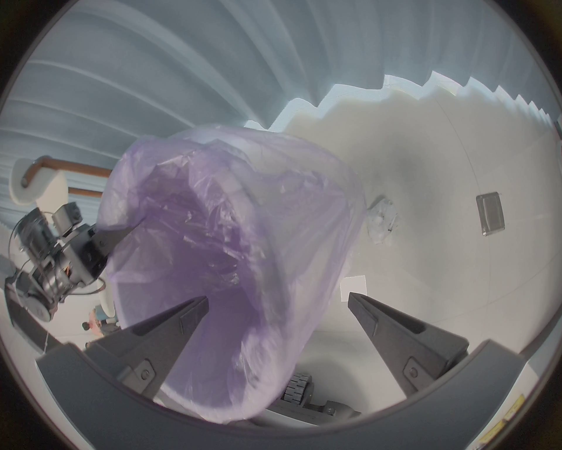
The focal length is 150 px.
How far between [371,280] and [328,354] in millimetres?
264

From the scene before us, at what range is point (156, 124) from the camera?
40.0cm

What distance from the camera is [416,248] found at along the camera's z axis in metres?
0.303

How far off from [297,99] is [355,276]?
653 mm

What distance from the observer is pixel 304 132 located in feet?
1.600

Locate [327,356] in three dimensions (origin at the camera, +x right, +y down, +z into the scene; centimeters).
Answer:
(14.1, 39.9, 36.4)

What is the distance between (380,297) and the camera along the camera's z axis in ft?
1.093

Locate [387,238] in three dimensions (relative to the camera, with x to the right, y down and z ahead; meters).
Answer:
(0.265, 0.034, 0.333)

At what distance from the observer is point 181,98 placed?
35.5 cm

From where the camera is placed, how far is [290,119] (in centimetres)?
51.5

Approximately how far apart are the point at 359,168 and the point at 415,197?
0.177 metres

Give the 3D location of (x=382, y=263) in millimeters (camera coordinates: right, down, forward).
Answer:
(264, 100, 344)

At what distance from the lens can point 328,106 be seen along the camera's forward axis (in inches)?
17.46

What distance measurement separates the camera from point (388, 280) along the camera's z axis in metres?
0.331

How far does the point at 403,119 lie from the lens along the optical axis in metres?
0.326

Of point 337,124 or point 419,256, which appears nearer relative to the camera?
point 419,256

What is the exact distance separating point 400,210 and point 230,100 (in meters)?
0.671

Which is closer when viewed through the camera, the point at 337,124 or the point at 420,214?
the point at 420,214

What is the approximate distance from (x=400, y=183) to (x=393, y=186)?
0.023 metres

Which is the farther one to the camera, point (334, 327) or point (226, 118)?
point (226, 118)

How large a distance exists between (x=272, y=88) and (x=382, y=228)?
21.28 inches
